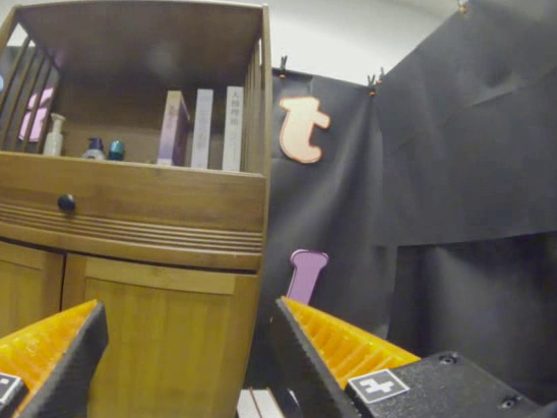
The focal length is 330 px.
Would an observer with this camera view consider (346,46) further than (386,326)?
Yes

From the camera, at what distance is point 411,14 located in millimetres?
2685

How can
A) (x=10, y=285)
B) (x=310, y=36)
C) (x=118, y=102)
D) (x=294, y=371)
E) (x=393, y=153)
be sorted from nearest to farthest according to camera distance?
(x=294, y=371) < (x=10, y=285) < (x=118, y=102) < (x=393, y=153) < (x=310, y=36)

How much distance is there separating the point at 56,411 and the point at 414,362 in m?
0.107

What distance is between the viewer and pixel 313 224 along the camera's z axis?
1.099 m

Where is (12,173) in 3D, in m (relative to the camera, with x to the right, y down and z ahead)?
(-0.382, -0.051, 0.360)

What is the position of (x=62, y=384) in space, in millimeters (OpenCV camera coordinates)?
(-61, 66, 72)

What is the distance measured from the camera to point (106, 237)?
0.389 m

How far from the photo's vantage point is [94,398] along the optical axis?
36.1cm

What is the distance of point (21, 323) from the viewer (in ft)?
1.124

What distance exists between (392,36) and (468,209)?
252.4cm

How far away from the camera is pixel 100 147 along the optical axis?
72.9cm

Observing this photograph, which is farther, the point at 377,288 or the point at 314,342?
the point at 377,288

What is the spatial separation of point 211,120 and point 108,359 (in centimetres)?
60.0

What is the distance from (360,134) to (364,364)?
1.248m

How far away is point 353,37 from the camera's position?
2339 millimetres

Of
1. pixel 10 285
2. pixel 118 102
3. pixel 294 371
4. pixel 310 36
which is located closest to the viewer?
pixel 294 371

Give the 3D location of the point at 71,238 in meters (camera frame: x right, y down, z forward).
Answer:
(-0.271, 0.052, 0.374)

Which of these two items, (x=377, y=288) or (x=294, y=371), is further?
(x=377, y=288)

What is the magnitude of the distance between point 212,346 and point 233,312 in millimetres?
63

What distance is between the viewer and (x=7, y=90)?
482mm

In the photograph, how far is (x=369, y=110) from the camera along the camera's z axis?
4.281ft

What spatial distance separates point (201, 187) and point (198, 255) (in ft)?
0.349
